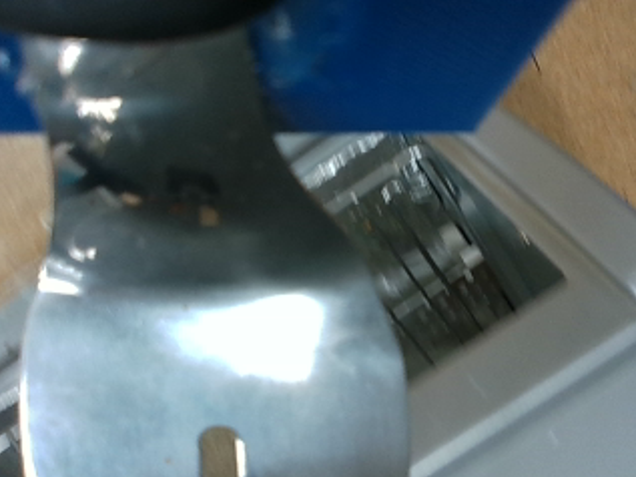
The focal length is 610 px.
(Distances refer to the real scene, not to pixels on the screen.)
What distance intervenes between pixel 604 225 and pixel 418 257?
16.7 centimetres

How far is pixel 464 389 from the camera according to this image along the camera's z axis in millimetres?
174

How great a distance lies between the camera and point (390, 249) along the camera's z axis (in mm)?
333

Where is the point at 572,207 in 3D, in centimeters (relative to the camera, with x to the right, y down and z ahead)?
(7.6, -0.9, 18.2)

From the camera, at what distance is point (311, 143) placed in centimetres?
29.6

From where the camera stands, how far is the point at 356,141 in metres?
0.29

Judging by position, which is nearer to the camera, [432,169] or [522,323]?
[522,323]

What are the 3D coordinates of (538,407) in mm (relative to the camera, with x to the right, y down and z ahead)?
(60, 46, 167)

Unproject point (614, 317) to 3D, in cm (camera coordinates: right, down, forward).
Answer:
(8.0, 2.1, 16.5)

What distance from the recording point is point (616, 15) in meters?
0.38

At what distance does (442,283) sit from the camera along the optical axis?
1.115 feet

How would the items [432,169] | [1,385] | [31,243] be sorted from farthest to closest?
[31,243] → [1,385] → [432,169]

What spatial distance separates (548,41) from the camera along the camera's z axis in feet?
1.24

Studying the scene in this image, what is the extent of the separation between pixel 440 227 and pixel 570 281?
15.7 cm

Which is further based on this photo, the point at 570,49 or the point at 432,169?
the point at 570,49

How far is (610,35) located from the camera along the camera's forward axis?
0.38 m

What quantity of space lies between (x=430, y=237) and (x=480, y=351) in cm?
16.1

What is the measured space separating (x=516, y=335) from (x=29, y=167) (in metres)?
0.29

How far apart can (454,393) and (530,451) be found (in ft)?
0.09

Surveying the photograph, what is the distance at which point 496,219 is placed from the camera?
221 millimetres

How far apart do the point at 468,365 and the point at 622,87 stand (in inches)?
12.08

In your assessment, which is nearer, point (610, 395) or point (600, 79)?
point (610, 395)

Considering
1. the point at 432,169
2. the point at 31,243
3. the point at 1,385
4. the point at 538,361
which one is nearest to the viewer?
the point at 538,361
